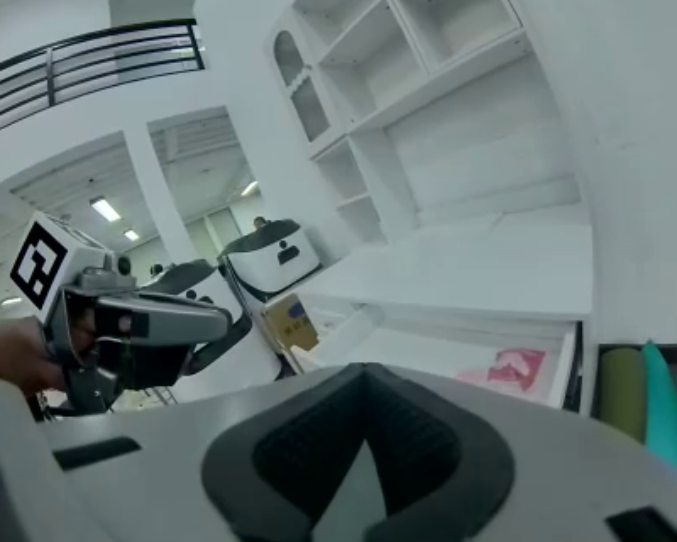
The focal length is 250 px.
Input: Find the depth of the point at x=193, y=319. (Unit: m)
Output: about 0.188 meters
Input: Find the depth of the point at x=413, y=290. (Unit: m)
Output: about 0.633 meters
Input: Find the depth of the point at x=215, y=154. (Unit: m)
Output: about 3.503 meters
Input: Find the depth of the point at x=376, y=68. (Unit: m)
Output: about 0.893 meters
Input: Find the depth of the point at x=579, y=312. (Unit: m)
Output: about 0.295 meters
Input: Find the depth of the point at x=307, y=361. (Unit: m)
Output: about 0.612 meters
